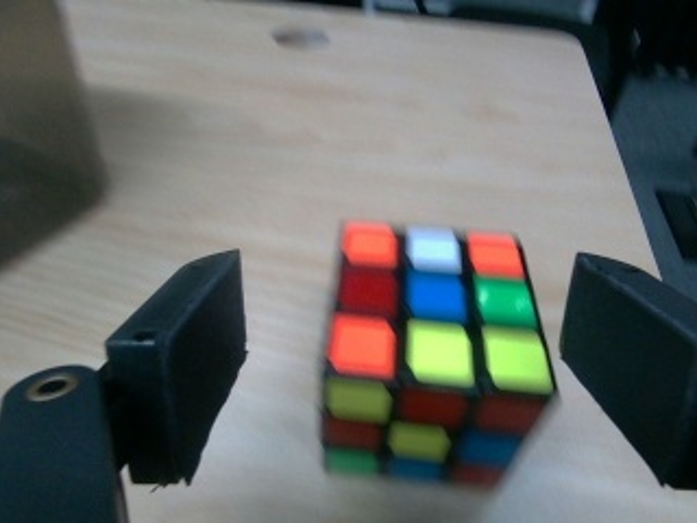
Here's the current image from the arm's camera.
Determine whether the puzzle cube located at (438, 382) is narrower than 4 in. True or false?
True.

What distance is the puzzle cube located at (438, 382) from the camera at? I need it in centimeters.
10.8 cm from the camera.

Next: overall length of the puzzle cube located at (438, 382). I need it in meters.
close to 0.075 m

